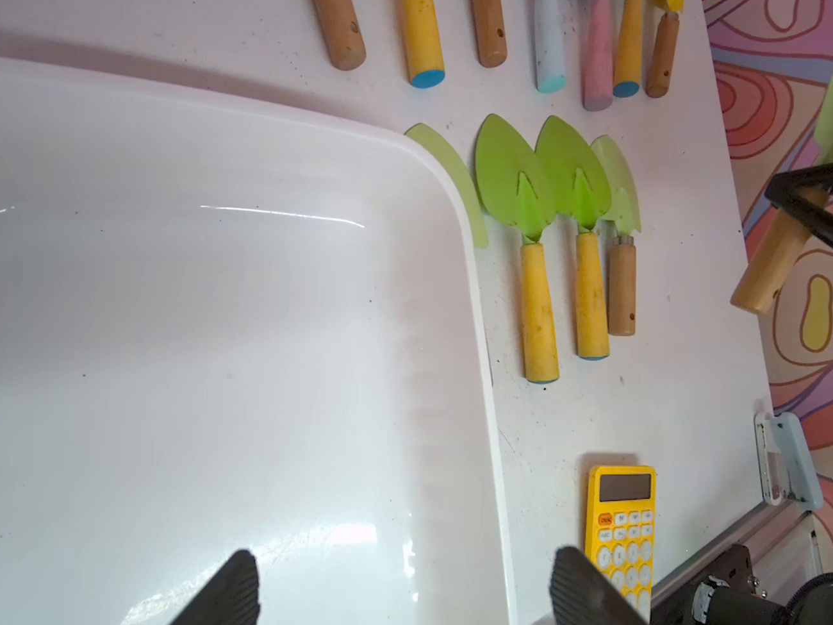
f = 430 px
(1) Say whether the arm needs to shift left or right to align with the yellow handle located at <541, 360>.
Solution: right
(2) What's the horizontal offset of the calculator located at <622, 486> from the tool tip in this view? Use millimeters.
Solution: right 186 millimeters
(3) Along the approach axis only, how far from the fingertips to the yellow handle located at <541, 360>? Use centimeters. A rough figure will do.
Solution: 22 centimeters
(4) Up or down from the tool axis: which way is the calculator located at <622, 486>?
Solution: down
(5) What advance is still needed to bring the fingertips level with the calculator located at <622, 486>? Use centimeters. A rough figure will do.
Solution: 21 centimeters
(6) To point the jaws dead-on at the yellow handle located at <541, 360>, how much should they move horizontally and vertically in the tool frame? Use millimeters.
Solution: right 104 millimeters, down 77 millimeters
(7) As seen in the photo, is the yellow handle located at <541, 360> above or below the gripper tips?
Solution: above
